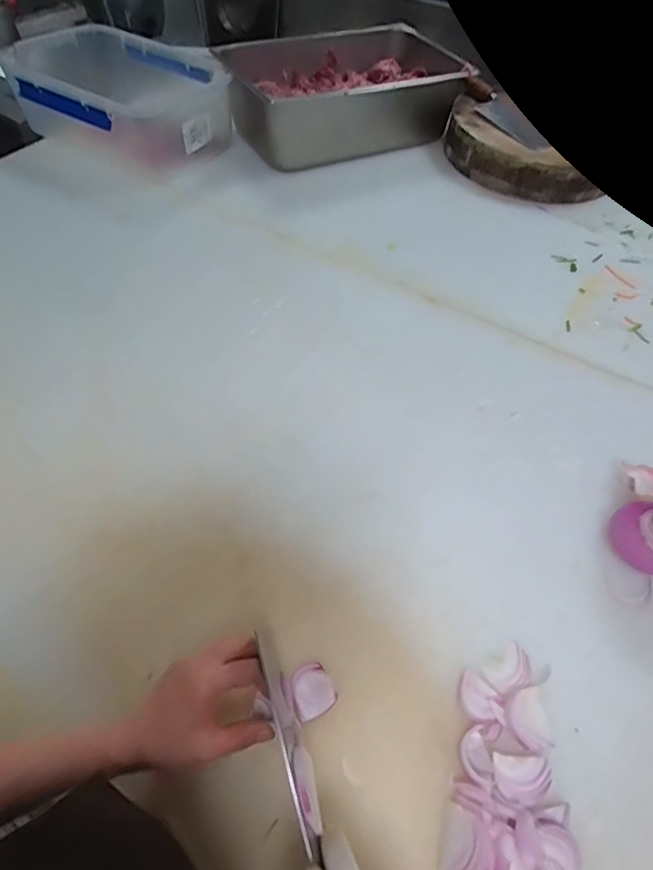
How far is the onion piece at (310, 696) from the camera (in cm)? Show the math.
Edges: (300, 666), (322, 716)
True size ≈ 5.4 cm
Apparent size = sqrt((322 - 300)^2 + (716 - 666)^2) = 55 px
Focal length ≈ 450 px
Depth = focal length * true size / apparent size = 450 * 5.4 / 55 = 44.2 cm
